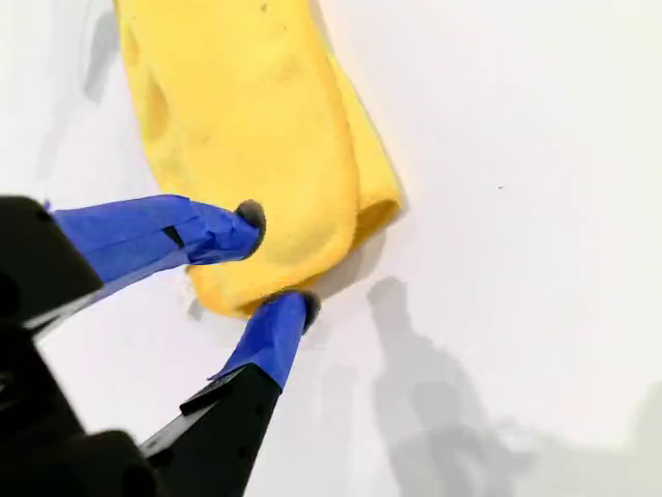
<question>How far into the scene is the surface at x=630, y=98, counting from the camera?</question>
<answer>about 14.2 centimeters</answer>
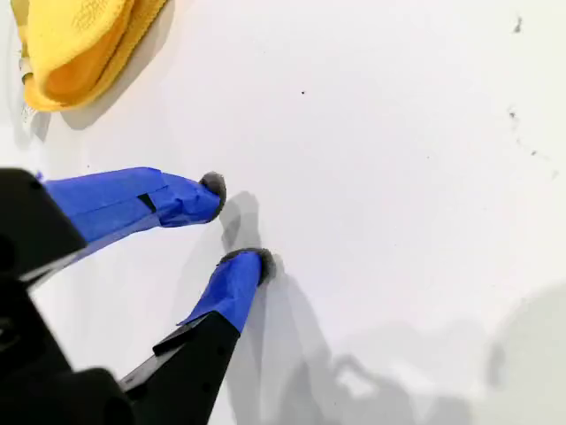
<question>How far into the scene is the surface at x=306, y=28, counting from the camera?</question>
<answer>about 14.6 centimeters</answer>
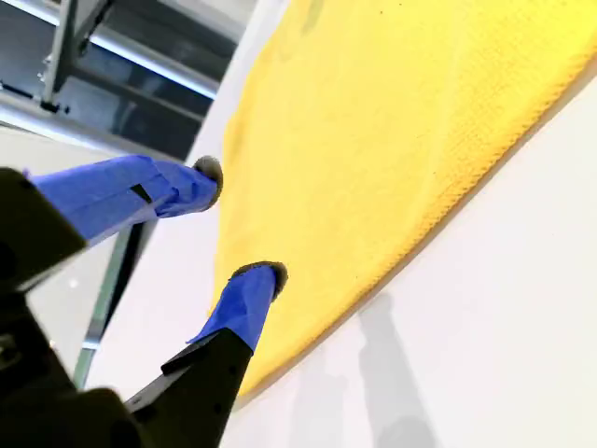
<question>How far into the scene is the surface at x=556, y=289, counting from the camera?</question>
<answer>about 10.7 centimeters</answer>
